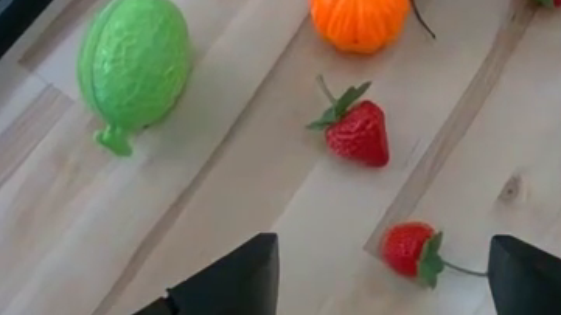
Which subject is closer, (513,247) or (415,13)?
(513,247)

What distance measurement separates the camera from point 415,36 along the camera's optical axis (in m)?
0.278

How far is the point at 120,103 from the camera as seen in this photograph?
0.250 m

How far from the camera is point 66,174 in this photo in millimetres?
282

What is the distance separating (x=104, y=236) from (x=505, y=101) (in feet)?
0.733

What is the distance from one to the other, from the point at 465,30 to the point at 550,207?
10.8cm

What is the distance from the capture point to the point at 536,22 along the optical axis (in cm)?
27.1

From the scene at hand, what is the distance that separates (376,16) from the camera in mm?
250

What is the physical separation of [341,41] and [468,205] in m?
0.107

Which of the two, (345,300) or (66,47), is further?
(66,47)

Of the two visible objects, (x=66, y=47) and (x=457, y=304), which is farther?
(x=66, y=47)

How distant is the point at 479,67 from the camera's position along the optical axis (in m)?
0.268

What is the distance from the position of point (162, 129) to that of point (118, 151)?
0.026 metres

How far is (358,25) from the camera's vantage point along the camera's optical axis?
25.2 cm

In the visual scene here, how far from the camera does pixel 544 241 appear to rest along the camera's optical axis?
0.786 feet

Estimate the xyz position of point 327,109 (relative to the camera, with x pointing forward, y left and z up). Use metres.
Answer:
(0.273, -0.026, 0.026)

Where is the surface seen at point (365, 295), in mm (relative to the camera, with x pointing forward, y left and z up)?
(244, -43, -68)
